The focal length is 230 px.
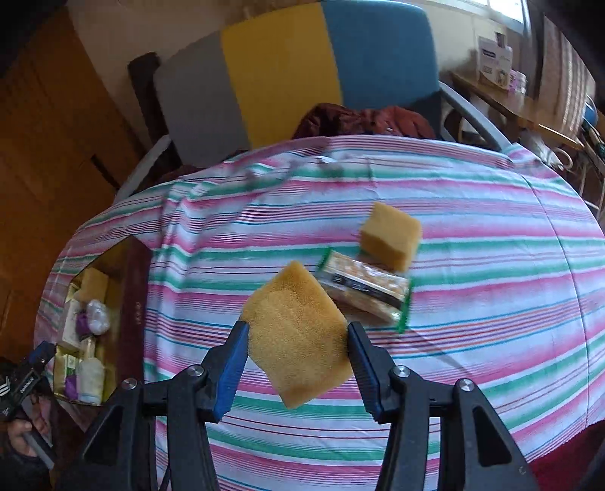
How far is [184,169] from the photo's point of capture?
2.447 ft

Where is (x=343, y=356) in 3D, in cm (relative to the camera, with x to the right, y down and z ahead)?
(2.3, 4.7, 10.9)

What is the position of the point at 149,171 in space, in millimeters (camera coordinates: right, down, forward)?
(-615, -388, 772)

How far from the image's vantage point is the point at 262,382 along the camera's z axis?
211 millimetres

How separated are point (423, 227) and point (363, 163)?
0.453 ft

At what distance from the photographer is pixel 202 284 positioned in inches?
11.41

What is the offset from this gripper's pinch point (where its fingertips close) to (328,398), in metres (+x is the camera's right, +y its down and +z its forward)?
(0.028, 0.090, 0.062)

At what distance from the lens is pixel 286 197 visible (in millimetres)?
332

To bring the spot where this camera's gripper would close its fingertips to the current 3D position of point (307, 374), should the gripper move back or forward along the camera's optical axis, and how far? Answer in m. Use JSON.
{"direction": "back", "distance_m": 0.024}

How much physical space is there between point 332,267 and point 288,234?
88 mm

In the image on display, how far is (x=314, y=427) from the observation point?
6.99 inches

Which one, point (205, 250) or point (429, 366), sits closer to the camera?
point (429, 366)

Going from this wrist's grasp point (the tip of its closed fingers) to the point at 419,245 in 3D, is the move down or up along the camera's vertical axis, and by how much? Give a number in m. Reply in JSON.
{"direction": "up", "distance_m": 0.059}

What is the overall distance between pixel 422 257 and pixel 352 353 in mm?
196

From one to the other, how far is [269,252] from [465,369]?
0.878ft

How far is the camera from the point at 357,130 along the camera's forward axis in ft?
1.49

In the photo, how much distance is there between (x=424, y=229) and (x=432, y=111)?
69.0 cm

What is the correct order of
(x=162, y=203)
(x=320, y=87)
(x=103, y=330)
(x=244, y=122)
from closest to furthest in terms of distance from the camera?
(x=103, y=330)
(x=162, y=203)
(x=320, y=87)
(x=244, y=122)

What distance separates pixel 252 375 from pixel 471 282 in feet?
0.87

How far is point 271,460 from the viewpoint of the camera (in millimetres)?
163

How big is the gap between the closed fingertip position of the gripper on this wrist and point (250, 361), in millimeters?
126

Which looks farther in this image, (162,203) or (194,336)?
(162,203)

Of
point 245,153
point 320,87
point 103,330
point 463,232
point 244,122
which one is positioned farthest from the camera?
point 244,122

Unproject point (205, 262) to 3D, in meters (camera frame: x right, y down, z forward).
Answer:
(-0.128, -0.003, 0.308)

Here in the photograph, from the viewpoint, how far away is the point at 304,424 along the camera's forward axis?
181 millimetres

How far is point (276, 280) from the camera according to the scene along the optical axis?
4.96 inches
